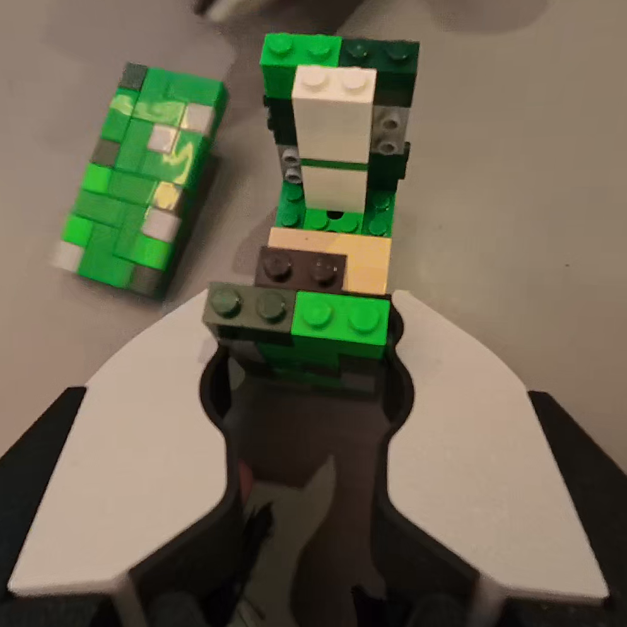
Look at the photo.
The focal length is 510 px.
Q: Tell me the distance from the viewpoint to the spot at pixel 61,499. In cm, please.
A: ~7.0 centimeters
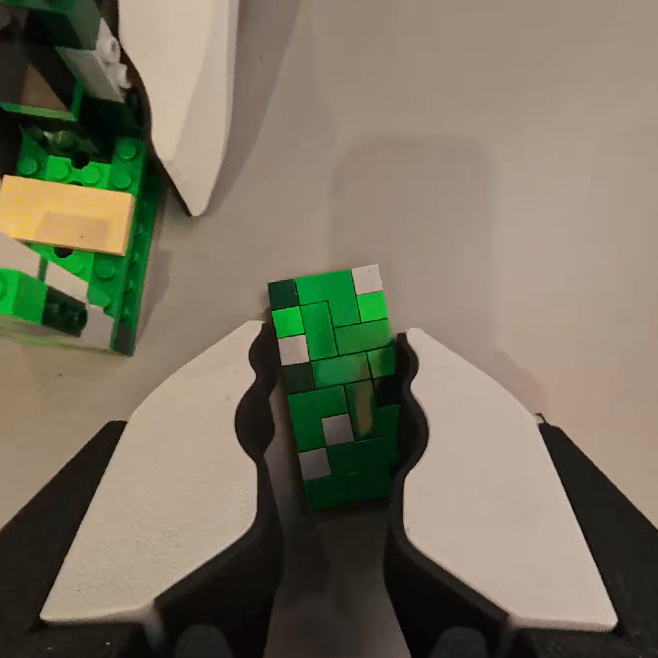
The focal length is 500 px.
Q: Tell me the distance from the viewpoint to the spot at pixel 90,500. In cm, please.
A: ~7.5 centimeters
